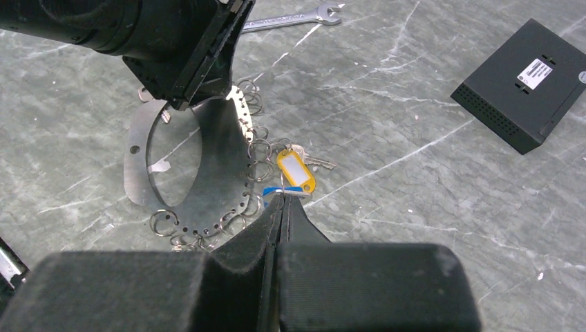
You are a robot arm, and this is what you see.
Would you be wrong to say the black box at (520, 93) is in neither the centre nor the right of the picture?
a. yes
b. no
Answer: a
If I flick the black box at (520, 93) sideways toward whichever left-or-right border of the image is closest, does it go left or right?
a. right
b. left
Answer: a
